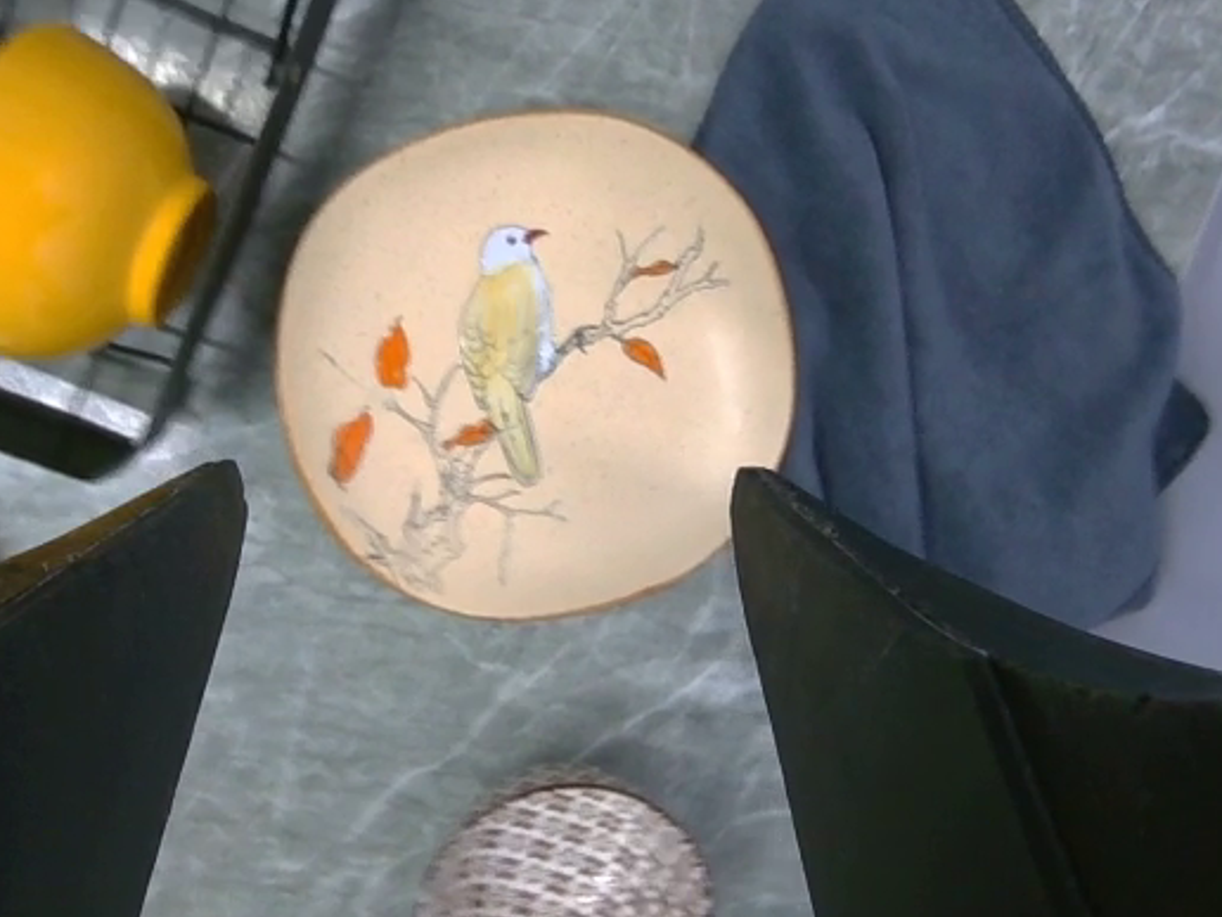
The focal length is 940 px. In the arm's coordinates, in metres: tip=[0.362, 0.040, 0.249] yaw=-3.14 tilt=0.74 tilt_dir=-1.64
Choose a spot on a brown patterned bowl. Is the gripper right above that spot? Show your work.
Brown patterned bowl: pixel (569, 858)
Spot straight below the gripper: (471, 338)
Gap right in the image ~ 0.036 m
Gap up in the image ~ -0.200 m
Image right, in the arm's axes = (cos(yaw), sin(yaw)) = (cos(-3.14), sin(-3.14)) = (-1.000, -0.002)
Image up, in the arm's axes = (-sin(yaw), cos(yaw)) = (0.002, -1.000)
Move = gap right * image right + gap up * image up = 0.036 * (-1.000, -0.002) + (-0.200) * (0.002, -1.000) = (-0.036, 0.200) m
Goal = tip + move = (0.362, 0.040) + (-0.036, 0.200) = (0.326, 0.240) m
Length of the move = sqrt((-0.036)**2 + 0.200**2) = 0.203 m
Lined up (within 0.02 m)? 0.203 >= 0.02, so no
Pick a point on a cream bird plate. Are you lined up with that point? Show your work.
Cream bird plate: pixel (536, 332)
Spot straight below the gripper: (471, 338)
Gap right in the image ~ 0.026 m
Gap up in the image ~ 0.002 m
Image right, in the arm's axes = (cos(yaw), sin(yaw)) = (cos(-3.14), sin(-3.14)) = (-1.000, -0.002)
Image up, in the arm's axes = (-sin(yaw), cos(yaw)) = (0.002, -1.000)
Move = gap right * image right + gap up * image up = 0.026 * (-1.000, -0.002) + 0.002 * (0.002, -1.000) = (-0.026, -0.002) m
Goal = tip + move = (0.362, 0.040) + (-0.026, -0.002) = (0.336, 0.038) m
Length of the move = sqrt((-0.026)**2 + (-0.002)**2) = 0.026 m
Lined up (within 0.02 m)? 0.026 >= 0.02, so no
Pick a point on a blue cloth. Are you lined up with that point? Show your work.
Blue cloth: pixel (995, 411)
Spot straight below the gripper: (471, 338)
Gap right in the image ~ 0.222 m
Gap up in the image ~ -0.033 m
Image right, in the arm's axes = (cos(yaw), sin(yaw)) = (cos(-3.14), sin(-3.14)) = (-1.000, -0.002)
Image up, in the arm's axes = (-sin(yaw), cos(yaw)) = (0.002, -1.000)
Move = gap right * image right + gap up * image up = 0.222 * (-1.000, -0.002) + (-0.033) * (0.002, -1.000) = (-0.222, 0.033) m
Goal = tip + move = (0.362, 0.040) + (-0.222, 0.033) = (0.140, 0.073) m
Length of the move = sqrt((-0.222)**2 + 0.033**2) = 0.224 m
Lined up (within 0.02 m)? 0.224 >= 0.02, so no
